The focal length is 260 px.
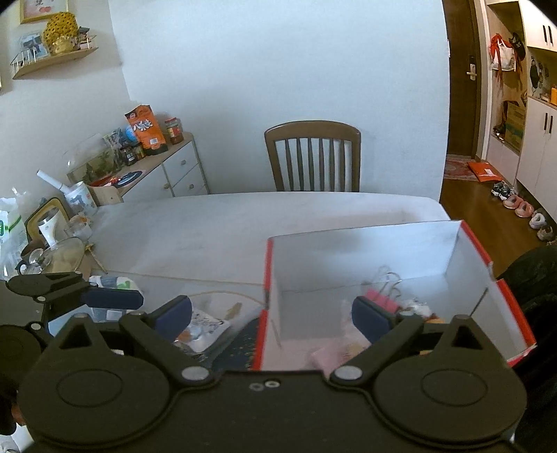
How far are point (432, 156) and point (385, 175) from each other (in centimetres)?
27.1

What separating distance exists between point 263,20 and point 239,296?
1.126m

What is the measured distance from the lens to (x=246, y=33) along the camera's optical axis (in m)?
0.889

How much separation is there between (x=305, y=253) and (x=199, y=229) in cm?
32.1

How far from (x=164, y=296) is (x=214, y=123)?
1042 millimetres

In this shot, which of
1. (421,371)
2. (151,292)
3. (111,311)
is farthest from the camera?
(151,292)

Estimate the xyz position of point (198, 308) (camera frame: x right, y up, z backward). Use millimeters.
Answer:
(-119, -114, -400)

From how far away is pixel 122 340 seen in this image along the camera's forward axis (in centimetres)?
7.6

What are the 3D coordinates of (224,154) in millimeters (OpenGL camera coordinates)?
(-257, 444, -1315)

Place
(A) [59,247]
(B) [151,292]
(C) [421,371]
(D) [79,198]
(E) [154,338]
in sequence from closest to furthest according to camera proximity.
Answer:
(C) [421,371], (E) [154,338], (B) [151,292], (A) [59,247], (D) [79,198]

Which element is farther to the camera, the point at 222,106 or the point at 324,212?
the point at 222,106

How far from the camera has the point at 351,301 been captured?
0.359 m

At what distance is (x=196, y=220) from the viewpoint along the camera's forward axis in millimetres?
616

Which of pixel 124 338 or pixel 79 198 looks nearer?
pixel 124 338

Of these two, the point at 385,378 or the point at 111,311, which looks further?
the point at 111,311

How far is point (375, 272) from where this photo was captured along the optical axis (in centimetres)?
36.2

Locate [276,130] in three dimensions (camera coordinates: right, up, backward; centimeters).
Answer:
(1.7, 50.0, -112.8)

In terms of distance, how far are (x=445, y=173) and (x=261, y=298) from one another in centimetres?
251.6

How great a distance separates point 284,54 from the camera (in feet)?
3.056

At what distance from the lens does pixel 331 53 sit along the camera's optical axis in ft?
2.899

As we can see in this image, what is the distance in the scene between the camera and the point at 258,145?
1.247m

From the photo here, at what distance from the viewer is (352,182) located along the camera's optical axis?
3.730ft

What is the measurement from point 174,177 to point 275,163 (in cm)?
49.5
